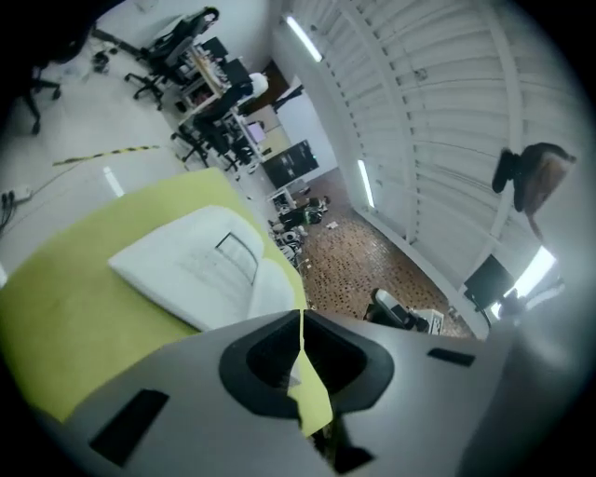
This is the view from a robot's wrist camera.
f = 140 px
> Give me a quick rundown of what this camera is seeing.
A wide, tilted view over a gripper's jaws, with a white, book-like item lying on a yellow-green surface just ahead. Behind it is a workspace with desks, office chairs and monitors. There's a brownish wall or floor area and a white ribbed ceiling with strip lights.
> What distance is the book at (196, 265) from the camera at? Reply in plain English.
Roughly 0.14 metres from the viewpoint.
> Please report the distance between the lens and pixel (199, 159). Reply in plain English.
Maybe 1.52 metres.
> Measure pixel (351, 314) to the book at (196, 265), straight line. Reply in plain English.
Roughly 2.70 metres.
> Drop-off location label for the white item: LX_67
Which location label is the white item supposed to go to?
The white item should go to LX_67.
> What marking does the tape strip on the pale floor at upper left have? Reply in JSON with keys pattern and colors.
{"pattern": "stripes", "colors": ["yellow", "black"]}
